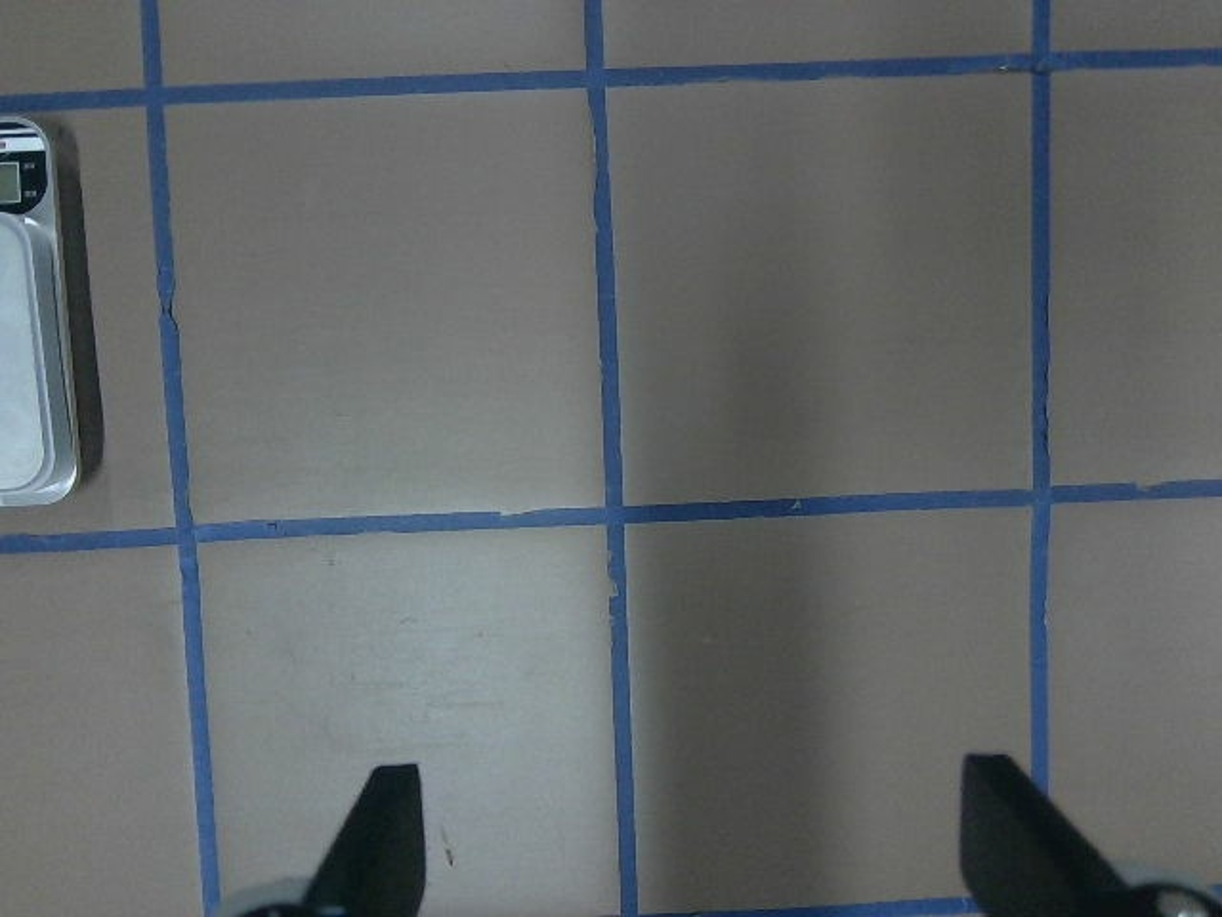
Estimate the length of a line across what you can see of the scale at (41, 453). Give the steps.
Actual size ≈ 19.8 cm
Edge pixels: (40, 128), (40, 503)
Apparent size = 503 − 128 = 375 px
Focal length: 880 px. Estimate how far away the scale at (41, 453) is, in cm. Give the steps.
Depth = focal length × actual size ÷ apparent size = 880 × 19.8 ÷ 375 = 46.5 cm
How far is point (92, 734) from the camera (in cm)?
49.2
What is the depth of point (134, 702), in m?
0.492
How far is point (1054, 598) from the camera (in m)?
0.500
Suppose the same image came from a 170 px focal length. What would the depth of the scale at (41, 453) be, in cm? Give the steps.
Depth = focal length × actual size ÷ apparent size = 170 × 19.8 ÷ 375 = 9.0 cm
